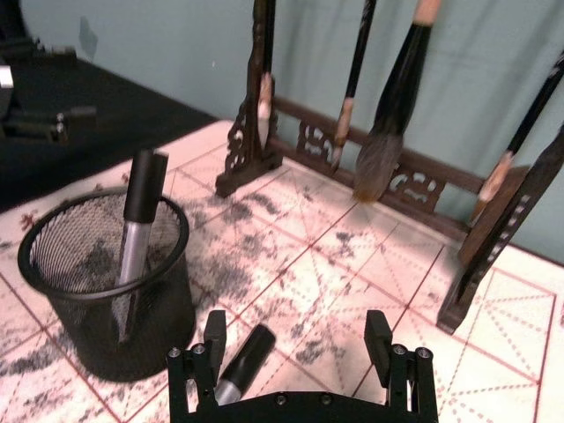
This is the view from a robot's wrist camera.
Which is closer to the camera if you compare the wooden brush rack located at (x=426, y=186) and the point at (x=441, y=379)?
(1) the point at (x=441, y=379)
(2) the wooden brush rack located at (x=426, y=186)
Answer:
(1)
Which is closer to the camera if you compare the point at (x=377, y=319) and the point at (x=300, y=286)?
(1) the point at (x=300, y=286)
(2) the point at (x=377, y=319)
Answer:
(2)
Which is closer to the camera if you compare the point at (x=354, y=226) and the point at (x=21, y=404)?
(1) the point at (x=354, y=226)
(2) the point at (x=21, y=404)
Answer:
(2)
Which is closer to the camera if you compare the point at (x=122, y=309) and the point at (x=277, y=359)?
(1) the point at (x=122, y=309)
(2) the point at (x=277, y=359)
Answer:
(1)
